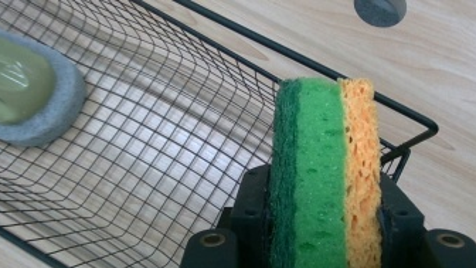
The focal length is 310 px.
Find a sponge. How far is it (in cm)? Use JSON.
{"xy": [34, 102], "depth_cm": 21.7}
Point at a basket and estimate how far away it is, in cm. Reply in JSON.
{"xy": [101, 199], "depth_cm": 23.0}
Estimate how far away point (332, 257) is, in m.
0.073
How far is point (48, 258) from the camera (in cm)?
14.6
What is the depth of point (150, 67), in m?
0.254
